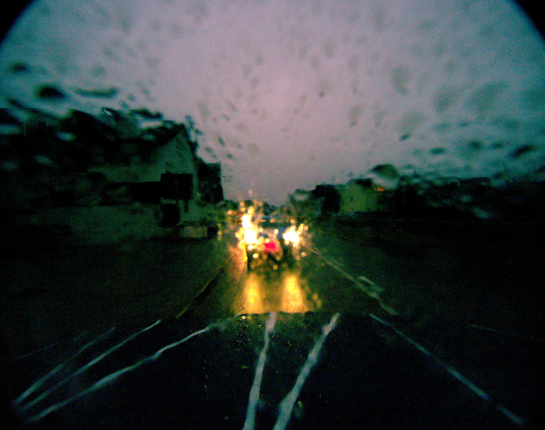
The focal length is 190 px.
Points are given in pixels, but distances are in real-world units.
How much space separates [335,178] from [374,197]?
76.9 ft

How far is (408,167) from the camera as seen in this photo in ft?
111

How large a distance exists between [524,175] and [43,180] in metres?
31.7

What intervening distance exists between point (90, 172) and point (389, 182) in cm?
4155

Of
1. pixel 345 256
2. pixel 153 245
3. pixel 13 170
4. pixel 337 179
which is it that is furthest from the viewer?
pixel 337 179

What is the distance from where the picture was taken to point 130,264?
6.62 meters

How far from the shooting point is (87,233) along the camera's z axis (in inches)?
425

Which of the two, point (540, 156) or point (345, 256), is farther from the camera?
point (540, 156)

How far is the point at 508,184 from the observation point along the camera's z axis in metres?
12.5

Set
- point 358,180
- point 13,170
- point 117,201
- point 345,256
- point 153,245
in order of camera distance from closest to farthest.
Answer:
point 345,256
point 153,245
point 117,201
point 13,170
point 358,180

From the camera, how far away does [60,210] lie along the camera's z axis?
1059 centimetres

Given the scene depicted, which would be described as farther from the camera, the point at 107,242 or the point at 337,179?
the point at 337,179

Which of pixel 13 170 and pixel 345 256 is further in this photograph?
pixel 13 170

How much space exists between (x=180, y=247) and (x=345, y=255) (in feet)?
26.0

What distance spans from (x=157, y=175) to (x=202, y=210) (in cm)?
1801

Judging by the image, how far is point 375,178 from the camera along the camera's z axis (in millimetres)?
40292

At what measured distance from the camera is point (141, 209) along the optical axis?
36.4 ft

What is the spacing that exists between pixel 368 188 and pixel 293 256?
39.2 metres

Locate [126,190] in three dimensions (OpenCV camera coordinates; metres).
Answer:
(-9.57, -1.72, 12.49)

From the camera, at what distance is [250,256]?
20.9 ft

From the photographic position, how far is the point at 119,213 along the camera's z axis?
1094 cm

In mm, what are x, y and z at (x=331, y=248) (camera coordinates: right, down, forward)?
(2734, 1494, 9028)

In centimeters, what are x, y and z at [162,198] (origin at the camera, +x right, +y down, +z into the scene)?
(-632, -107, 1089)
